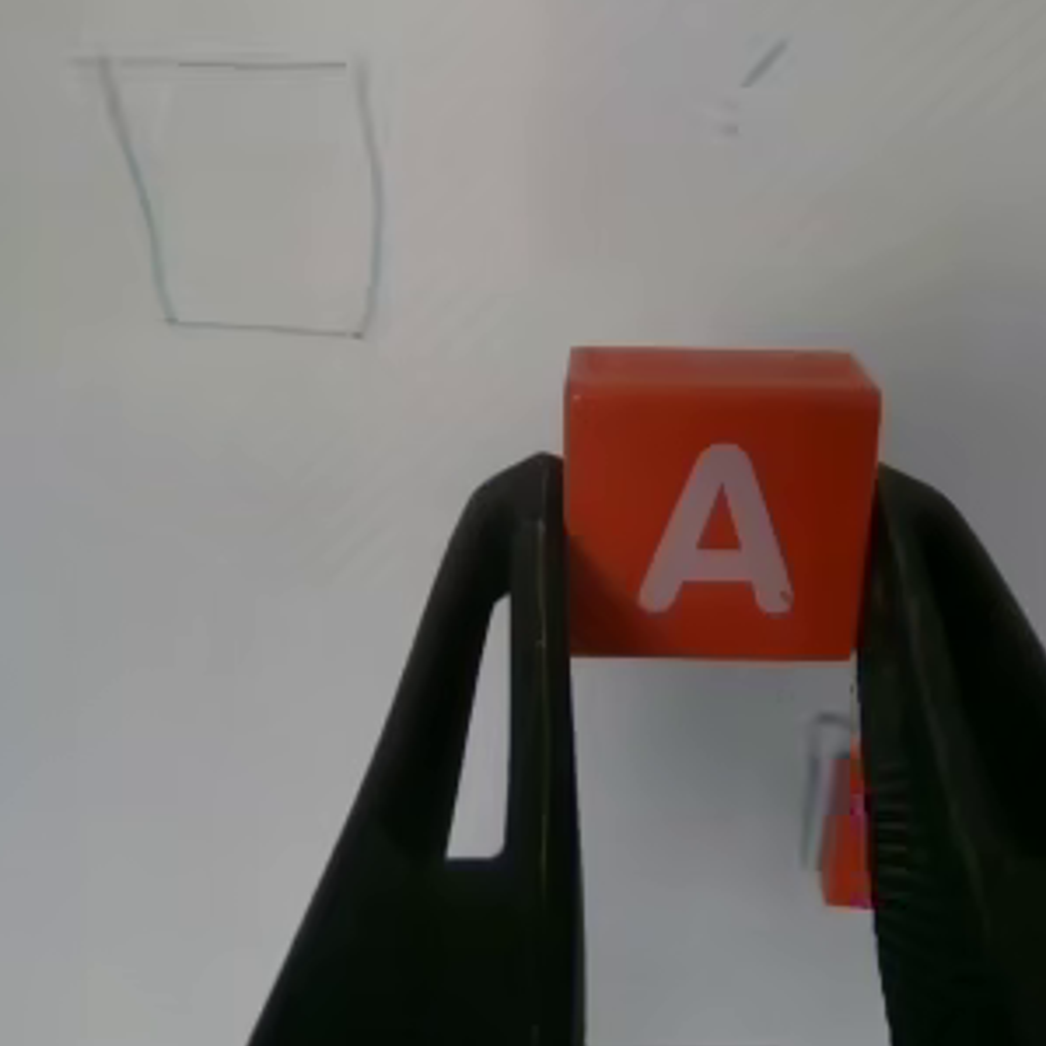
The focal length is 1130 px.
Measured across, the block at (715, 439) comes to 29 millimetres.
